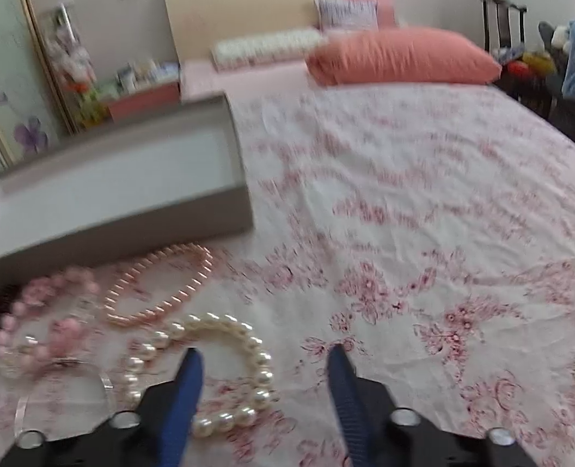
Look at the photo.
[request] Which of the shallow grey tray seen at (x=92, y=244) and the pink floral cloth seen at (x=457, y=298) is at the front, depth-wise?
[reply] the pink floral cloth
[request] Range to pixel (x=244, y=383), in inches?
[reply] 5.4 inches
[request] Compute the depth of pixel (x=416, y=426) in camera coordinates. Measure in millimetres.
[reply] 67 millimetres
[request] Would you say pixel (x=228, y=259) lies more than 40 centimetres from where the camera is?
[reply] nope
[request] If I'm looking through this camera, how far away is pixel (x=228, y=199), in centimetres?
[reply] 19.4 centimetres
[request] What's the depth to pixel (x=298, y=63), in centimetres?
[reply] 158.9 centimetres
